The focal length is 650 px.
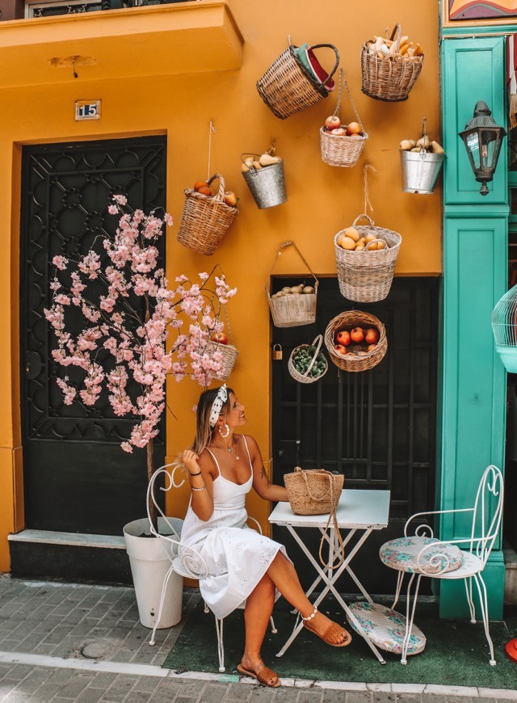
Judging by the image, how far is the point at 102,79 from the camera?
579 centimetres

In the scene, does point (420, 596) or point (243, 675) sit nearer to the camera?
point (243, 675)

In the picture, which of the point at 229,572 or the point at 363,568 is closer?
the point at 229,572

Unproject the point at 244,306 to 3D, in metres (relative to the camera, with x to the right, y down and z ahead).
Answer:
(-0.12, -0.38, 5.58)

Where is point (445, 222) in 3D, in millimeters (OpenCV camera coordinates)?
(1469, -1012, 5145)

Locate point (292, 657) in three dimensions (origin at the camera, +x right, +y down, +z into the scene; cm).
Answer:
(24, 215, 461)

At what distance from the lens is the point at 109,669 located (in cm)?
449

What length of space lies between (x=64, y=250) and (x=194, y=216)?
5.29ft

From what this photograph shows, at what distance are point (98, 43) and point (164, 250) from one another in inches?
69.0

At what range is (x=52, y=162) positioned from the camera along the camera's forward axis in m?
6.12

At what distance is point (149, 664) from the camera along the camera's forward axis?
4.55 m

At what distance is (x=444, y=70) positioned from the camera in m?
5.10

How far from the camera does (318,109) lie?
17.7ft

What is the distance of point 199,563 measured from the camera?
4.55 m

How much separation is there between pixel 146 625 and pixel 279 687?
4.26 feet

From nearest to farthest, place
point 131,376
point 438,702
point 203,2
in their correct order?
point 438,702 → point 203,2 → point 131,376

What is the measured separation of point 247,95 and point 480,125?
1980 mm

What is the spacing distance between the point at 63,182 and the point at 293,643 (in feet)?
14.6

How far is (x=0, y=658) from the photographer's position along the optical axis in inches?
183

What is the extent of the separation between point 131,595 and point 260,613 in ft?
5.54

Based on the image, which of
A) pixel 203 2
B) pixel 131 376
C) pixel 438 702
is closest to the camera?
pixel 438 702

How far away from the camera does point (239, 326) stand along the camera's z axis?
559cm

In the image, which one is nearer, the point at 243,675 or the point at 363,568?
the point at 243,675
